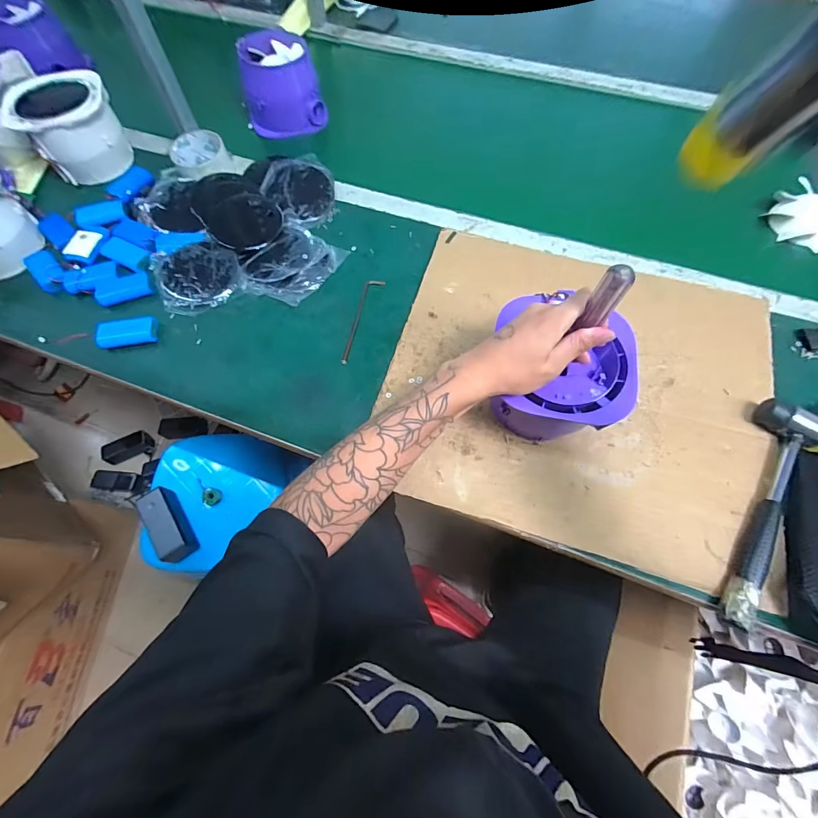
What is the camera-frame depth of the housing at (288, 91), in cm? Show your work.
Edges: (266, 29), (292, 138)
Physical span parallel to the image plane ≈ 20.4 cm
Span in pixels = √((292 - 266)² + (138 - 29)²) = 112 px
Focal length ≈ 380 px
Depth = focal length · physical span / span in pixels = 380 · 20.4 / 112 = 69.2 cm
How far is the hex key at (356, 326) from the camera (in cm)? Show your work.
Edges: (381, 280), (340, 363)
Physical span parallel to the image plane ≈ 12.4 cm
Span in pixels = √((381 - 340)² + (363 - 280)²) = 93 px
Depth = focal length · physical span / span in pixels = 380 · 12.4 / 93 = 50.7 cm
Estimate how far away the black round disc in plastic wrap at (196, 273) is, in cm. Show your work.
Edges: (156, 290), (239, 264)
Physical span parallel to the image plane ≈ 12.4 cm
Span in pixels = √((239 - 156)² + (290 - 264)²) = 87 px
Depth = focal length · physical span / span in pixels = 380 · 12.4 / 87 = 54.2 cm
